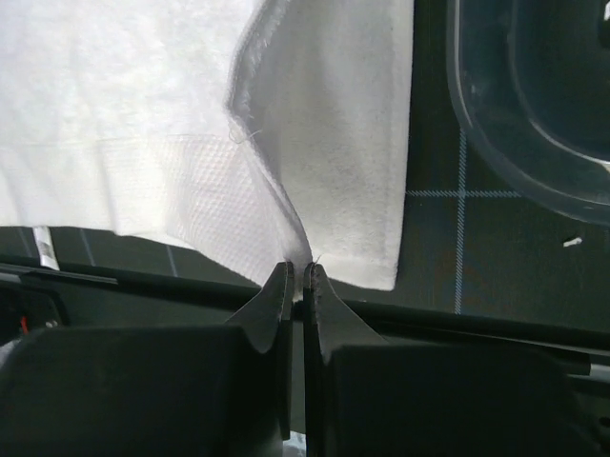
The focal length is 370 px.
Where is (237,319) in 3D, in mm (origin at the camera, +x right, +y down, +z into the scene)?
(-16, 22, 88)

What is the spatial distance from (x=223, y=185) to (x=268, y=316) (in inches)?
5.86

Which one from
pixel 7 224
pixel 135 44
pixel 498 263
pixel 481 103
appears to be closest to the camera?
pixel 481 103

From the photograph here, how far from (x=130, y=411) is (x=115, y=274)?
346mm

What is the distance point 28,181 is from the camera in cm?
33.4

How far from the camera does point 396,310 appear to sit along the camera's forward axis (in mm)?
224

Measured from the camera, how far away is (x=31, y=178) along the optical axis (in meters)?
0.330

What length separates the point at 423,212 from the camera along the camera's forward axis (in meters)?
0.195

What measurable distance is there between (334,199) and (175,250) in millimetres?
143

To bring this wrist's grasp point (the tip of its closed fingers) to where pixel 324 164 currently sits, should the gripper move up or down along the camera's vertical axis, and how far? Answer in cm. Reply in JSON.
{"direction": "up", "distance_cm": 5.4}

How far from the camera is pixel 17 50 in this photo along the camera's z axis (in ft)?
0.917

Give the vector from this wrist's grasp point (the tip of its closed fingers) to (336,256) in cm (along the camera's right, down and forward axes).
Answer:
(2.1, -0.1, 7.4)

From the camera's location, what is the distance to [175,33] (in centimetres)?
21.8

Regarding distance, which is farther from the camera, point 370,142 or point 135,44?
point 135,44

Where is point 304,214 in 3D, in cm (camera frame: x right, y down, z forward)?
(-0.1, -0.8, 22.0)

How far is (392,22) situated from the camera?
0.168 meters

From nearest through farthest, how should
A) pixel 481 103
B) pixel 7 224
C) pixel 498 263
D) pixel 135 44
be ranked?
1. pixel 481 103
2. pixel 498 263
3. pixel 135 44
4. pixel 7 224

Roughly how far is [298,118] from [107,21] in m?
0.146

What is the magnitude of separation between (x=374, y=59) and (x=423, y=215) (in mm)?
82

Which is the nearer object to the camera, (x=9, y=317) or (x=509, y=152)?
(x=509, y=152)

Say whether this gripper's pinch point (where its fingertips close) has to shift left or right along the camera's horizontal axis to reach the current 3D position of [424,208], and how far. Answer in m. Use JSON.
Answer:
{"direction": "right", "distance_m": 0.064}

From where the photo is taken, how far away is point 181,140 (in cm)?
24.4

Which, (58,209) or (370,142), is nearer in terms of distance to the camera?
(370,142)

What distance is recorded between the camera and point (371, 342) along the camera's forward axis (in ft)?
0.246

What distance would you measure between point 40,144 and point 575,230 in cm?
37.8

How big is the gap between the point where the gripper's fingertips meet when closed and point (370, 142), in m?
0.085

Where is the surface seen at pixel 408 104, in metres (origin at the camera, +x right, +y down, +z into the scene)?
(0.049, -0.060, 0.179)
